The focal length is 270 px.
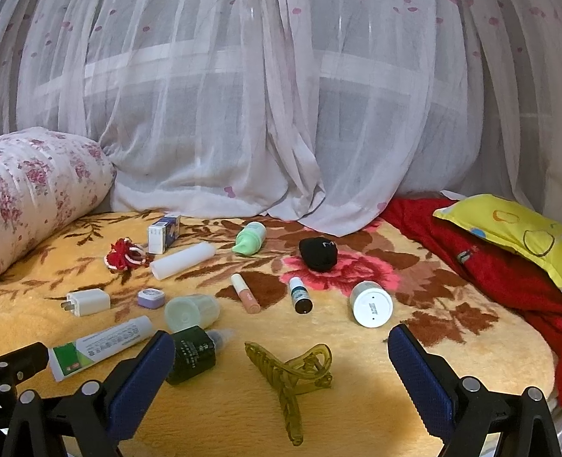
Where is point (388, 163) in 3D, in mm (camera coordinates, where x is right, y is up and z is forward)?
(261, 163, 597)

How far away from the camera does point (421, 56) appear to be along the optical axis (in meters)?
0.537

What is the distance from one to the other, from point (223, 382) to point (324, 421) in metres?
0.082

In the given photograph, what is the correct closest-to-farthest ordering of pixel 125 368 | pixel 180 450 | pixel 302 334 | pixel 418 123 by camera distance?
pixel 125 368, pixel 180 450, pixel 302 334, pixel 418 123

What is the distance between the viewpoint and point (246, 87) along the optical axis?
578mm

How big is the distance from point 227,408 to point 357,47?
31.47 inches

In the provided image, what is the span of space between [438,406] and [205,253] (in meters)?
0.409

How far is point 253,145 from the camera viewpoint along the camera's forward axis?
2.055ft

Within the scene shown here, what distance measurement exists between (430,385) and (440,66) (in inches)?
32.32

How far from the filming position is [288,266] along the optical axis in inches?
17.64

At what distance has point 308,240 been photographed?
1.498 feet

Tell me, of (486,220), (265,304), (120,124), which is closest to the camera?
(265,304)

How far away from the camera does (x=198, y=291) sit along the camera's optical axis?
361 mm

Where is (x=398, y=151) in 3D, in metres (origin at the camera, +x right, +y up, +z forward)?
(0.286, 0.195, 0.586)

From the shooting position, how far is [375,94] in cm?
60.8

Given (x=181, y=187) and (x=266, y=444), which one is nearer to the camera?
(x=266, y=444)

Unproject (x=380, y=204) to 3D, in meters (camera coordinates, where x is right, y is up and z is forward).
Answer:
(0.236, 0.061, 0.598)

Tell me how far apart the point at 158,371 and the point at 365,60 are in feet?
2.548

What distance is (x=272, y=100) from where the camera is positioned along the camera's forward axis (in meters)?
0.575

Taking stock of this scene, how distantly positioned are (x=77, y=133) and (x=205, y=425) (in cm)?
93.4

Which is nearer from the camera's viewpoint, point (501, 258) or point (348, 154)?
point (501, 258)

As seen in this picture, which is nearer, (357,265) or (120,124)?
(357,265)

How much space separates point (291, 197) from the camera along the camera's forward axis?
0.690 meters
